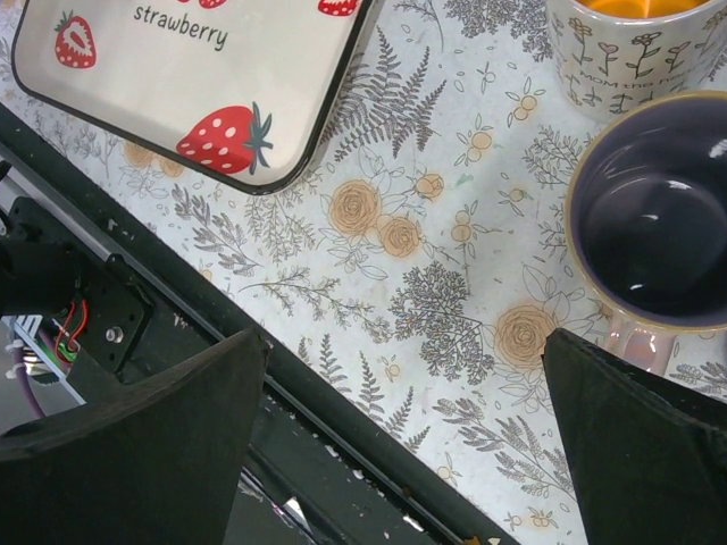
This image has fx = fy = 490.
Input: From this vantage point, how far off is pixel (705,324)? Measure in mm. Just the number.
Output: 162
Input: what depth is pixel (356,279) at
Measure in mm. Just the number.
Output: 346
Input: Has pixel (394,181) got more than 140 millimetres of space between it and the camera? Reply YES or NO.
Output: YES
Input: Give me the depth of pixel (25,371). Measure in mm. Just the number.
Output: 484
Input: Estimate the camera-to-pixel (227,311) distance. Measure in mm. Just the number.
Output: 398
